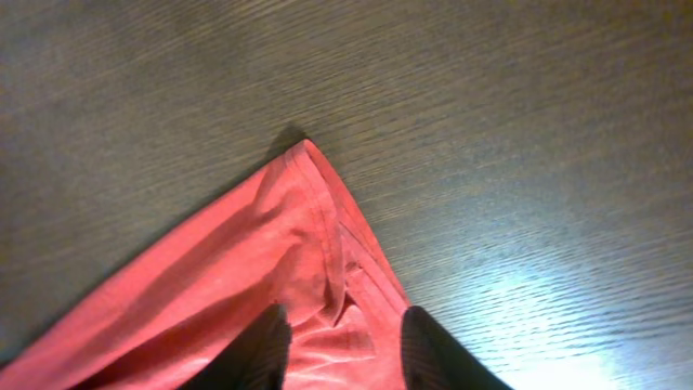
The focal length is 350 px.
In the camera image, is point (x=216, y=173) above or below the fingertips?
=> Above.
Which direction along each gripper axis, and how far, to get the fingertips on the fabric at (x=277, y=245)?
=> Left by 0.044 meters; down by 0.056 meters; forward by 0.125 meters.
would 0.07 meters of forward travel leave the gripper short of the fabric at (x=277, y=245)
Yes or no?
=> Yes.
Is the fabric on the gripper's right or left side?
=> left
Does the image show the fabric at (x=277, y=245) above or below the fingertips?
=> Above.
